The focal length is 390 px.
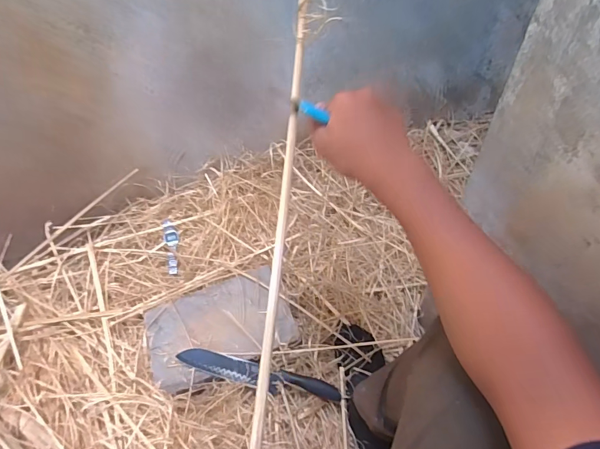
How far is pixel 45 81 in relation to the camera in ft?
2.468

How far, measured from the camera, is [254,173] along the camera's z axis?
3.414 ft

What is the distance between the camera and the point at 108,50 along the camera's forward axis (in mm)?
762

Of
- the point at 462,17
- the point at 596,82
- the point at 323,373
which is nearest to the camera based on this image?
the point at 596,82

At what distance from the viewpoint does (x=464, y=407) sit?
0.338 meters

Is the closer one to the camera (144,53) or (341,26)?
(144,53)

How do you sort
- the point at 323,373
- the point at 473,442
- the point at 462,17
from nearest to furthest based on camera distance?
the point at 473,442, the point at 323,373, the point at 462,17

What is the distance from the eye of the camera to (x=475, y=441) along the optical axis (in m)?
0.321

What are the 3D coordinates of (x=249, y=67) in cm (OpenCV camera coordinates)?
(-12.0, -37.0, 90.7)

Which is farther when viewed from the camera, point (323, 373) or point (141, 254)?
point (141, 254)

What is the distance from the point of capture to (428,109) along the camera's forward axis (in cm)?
122.7

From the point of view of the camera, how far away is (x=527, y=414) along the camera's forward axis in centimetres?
27.0

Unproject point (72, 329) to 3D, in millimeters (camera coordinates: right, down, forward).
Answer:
(-479, 220, 811)

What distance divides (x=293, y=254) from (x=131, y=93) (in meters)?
0.506

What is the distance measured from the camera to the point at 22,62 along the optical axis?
0.715m

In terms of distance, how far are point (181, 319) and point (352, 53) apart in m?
0.774

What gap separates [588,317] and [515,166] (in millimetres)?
197

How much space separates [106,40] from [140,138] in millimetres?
229

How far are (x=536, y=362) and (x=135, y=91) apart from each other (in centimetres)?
86.1

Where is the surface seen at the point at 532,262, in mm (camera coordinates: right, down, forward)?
(303, 49, 503)

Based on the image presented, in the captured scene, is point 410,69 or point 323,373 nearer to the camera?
point 323,373

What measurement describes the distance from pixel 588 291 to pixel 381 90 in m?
0.830

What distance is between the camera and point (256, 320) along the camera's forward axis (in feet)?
2.462
